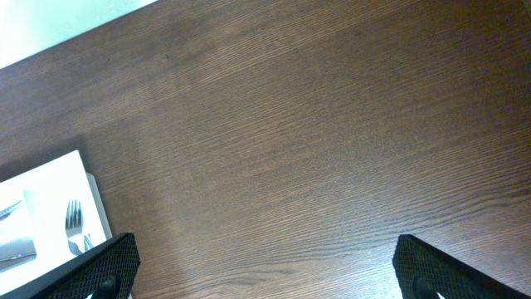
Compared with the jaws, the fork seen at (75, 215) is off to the left.
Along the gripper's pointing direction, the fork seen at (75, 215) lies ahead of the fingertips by 8.6 in.
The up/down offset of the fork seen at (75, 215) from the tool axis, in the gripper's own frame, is 6.4 in down.
